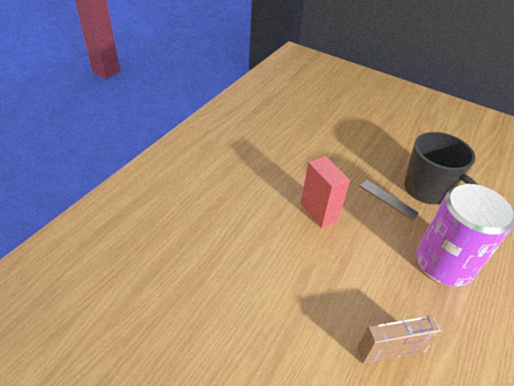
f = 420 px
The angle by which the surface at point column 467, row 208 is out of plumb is 90°.
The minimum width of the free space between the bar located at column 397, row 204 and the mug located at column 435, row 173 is 2.3 centimeters.
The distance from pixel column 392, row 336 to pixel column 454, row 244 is 13.3 centimeters.
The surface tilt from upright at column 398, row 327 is 90°.
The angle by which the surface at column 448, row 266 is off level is 90°.
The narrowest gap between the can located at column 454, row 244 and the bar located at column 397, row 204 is 3.8 centimeters.
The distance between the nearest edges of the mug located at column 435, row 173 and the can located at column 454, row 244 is 4.1 centimeters.
